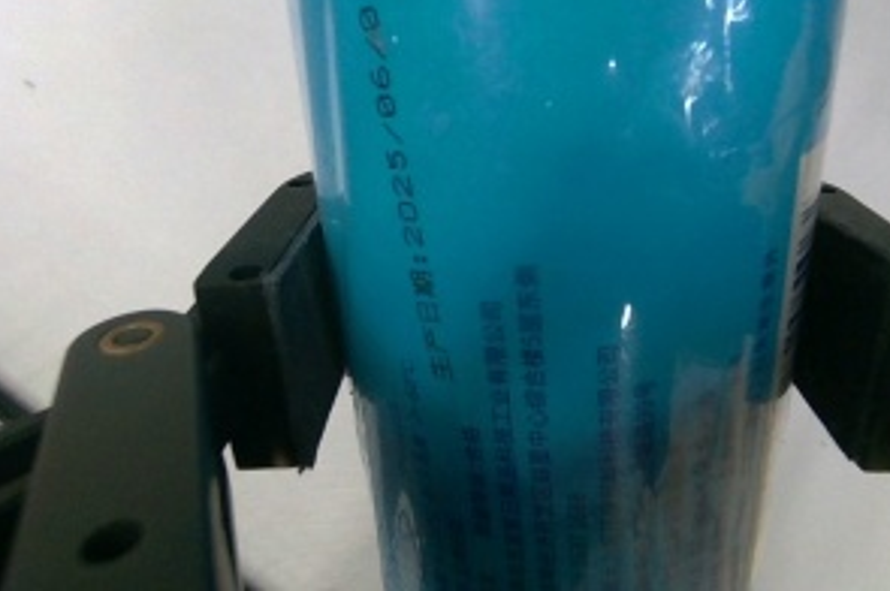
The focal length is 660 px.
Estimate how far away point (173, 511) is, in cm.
5.0
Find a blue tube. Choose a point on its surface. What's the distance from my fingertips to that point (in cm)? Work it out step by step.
Where the fingertips would meet: pixel (572, 267), depth ≈ 11.2 cm
Blue tube: pixel (568, 22), depth ≈ 5.7 cm
Forward = object depth - fingertip depth = 5.7 - 11.2 = -5.5 cm
Right of the fingertips ≈ -0.6 cm
Down from the fingertips ≈ -2.4 cm
Total distance = sqrt(forward^2 + right^2 + down^2) = sqrt((-5.5)^2 + (-0.6)^2 + (-2.4)^2) = 6.0 cm
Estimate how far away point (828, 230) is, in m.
0.088
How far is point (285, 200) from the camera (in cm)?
9.2
